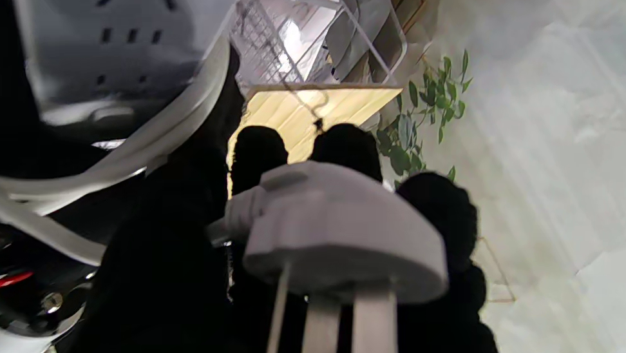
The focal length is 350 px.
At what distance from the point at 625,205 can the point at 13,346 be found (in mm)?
648

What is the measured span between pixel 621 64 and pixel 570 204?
0.205 m

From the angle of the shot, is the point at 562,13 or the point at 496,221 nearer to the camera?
the point at 562,13

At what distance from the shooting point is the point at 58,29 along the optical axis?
0.270 feet

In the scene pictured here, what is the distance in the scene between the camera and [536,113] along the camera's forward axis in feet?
1.868

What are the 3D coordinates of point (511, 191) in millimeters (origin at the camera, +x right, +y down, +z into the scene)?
(343, 27, 650)

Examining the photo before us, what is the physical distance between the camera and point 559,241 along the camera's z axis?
59.1 centimetres

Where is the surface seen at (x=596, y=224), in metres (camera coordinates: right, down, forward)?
(0.397, 0.067, 0.534)

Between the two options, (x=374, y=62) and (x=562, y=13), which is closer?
(x=562, y=13)

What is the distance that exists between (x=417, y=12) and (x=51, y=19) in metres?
0.776

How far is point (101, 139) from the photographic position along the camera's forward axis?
137mm

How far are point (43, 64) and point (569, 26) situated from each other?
60.5 cm

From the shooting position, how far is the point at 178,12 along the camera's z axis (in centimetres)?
8.9

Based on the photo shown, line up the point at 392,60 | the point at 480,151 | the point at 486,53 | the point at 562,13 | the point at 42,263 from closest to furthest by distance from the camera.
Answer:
1. the point at 42,263
2. the point at 562,13
3. the point at 486,53
4. the point at 480,151
5. the point at 392,60

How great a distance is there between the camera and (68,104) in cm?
11.2

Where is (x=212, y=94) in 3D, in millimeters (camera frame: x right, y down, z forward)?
(-36, -29, 122)

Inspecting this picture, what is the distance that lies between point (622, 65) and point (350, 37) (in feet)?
2.108

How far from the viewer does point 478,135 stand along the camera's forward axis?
67.7 cm

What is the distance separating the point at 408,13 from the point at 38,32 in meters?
0.796

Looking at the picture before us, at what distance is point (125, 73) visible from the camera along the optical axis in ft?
0.349

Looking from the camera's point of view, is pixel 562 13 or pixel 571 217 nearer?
pixel 562 13

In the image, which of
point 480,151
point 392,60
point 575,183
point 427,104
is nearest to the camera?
point 575,183

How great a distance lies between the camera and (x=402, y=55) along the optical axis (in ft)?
2.665
